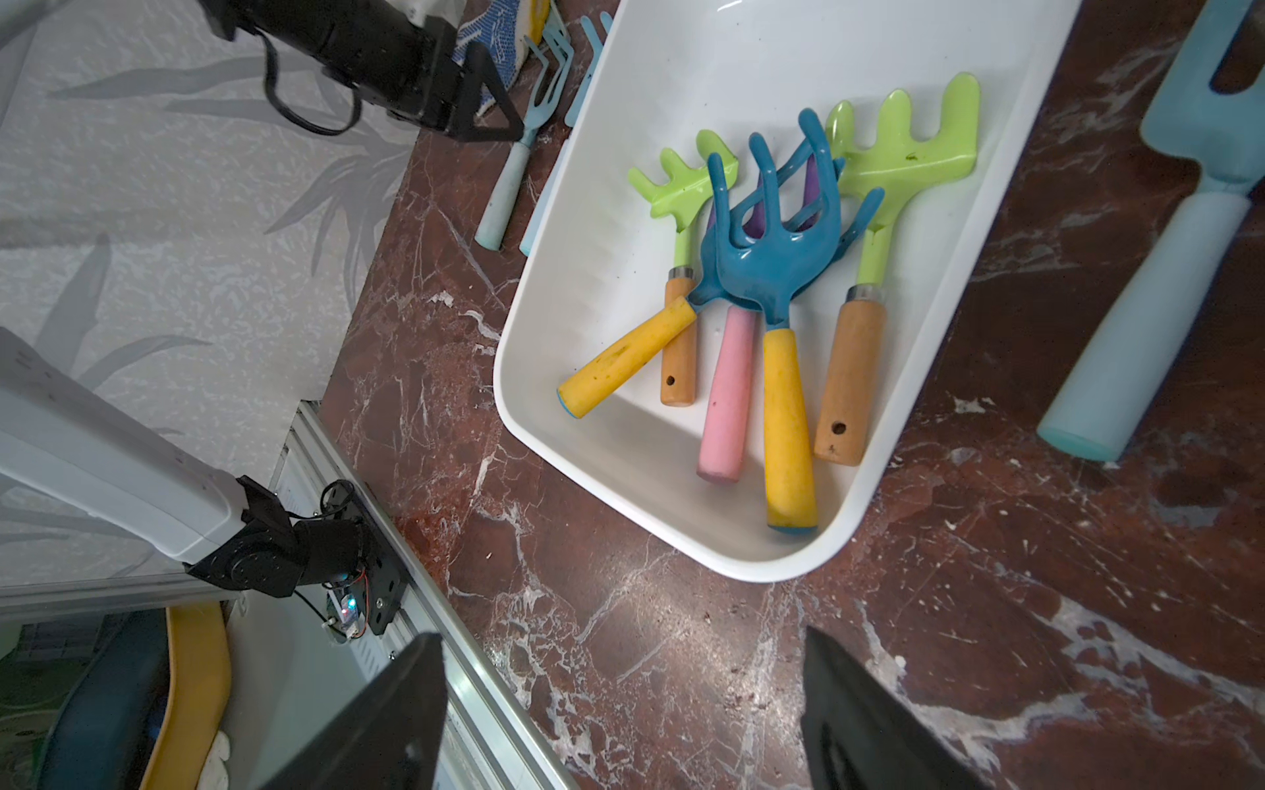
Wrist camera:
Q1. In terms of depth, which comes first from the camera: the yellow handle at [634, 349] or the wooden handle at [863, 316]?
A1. The wooden handle.

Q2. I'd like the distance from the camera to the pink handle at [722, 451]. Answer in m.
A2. 0.258 m.

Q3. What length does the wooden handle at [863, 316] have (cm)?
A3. 8.0 cm.

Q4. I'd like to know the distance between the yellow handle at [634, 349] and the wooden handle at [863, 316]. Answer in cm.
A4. 12.7 cm.

